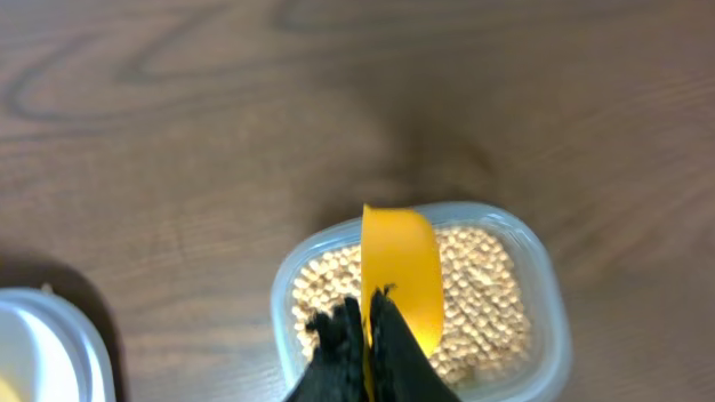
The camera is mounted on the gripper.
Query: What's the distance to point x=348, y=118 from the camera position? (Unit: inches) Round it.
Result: 12 in
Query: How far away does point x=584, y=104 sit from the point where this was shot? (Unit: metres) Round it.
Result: 0.29 m
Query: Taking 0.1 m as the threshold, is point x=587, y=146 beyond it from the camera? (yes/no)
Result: yes
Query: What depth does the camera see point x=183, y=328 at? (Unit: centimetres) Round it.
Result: 29 cm
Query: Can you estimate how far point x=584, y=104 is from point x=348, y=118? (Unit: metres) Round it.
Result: 0.18 m
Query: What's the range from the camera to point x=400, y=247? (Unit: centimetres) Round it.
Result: 12 cm
